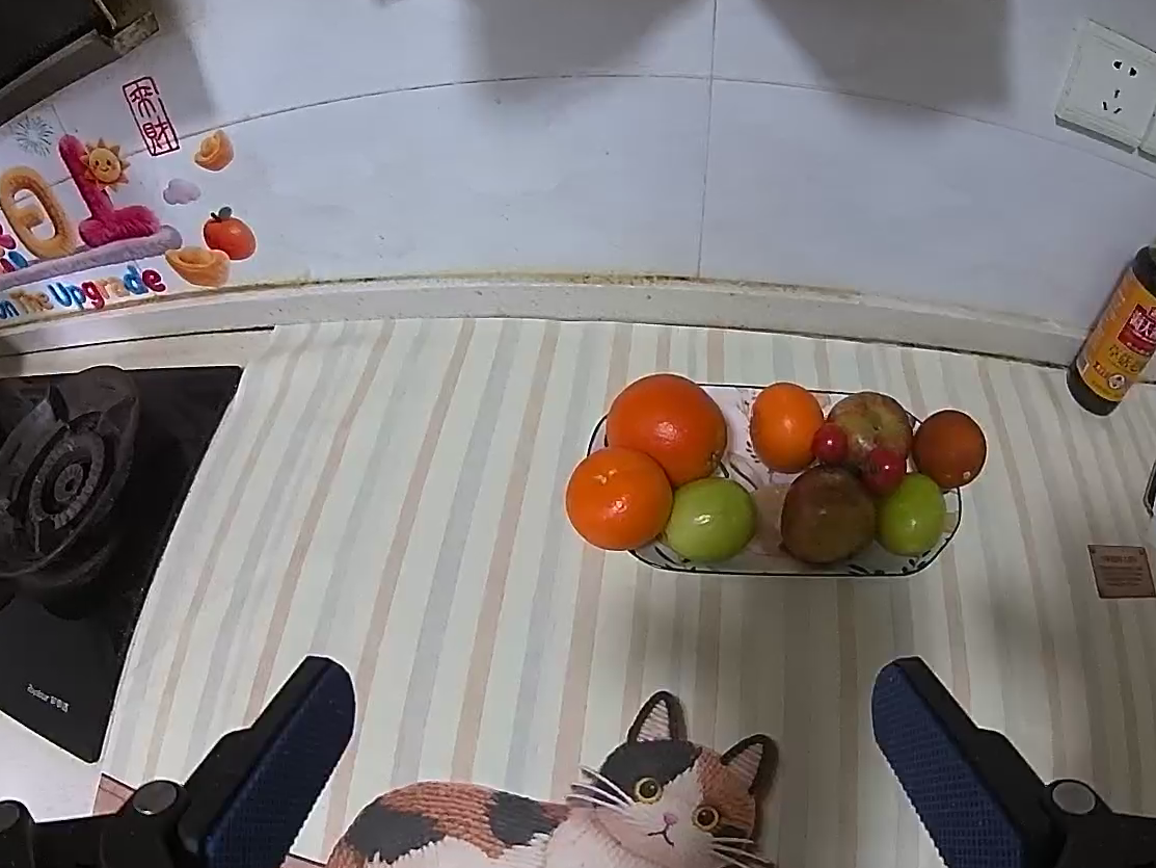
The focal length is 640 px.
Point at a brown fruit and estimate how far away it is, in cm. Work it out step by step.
Location: (828, 514)
Edges: (827, 468), (827, 566)
Apparent size = 566 - 468 = 98 px
Real size ≈ 6.2 cm
Depth = focal length · real size / apparent size = 640 · 6.2 / 98 = 40.5 cm
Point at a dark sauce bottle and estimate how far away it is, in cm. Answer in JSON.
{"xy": [1134, 311], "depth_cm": 39.6}
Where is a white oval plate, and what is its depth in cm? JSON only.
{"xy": [771, 568], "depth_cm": 41.8}
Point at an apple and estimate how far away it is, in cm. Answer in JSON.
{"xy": [875, 422], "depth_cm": 40.7}
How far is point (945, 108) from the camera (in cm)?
35.3
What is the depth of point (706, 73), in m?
0.365
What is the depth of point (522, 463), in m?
0.480
